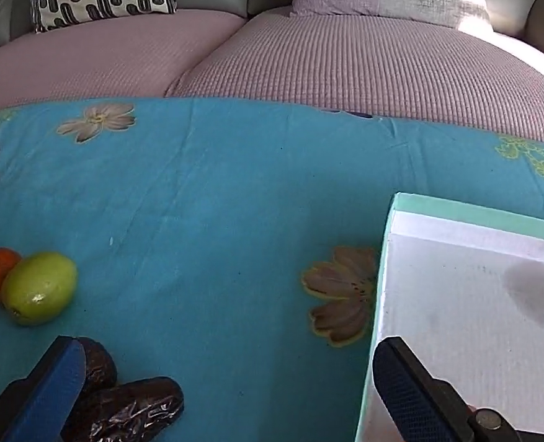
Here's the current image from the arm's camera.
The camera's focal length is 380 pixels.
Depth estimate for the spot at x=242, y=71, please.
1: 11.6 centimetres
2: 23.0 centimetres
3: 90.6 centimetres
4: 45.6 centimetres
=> 4
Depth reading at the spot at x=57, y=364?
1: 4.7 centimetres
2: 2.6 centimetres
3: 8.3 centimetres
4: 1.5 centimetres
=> 3
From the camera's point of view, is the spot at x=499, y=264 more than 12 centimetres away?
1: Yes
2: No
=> 1
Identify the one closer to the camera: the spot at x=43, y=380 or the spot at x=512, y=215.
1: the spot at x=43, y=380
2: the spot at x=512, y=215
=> 1
